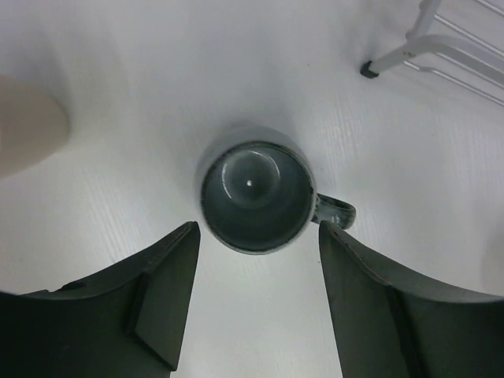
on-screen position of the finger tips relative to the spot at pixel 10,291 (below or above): above
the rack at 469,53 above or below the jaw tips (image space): above
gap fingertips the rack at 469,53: 0.17 meters
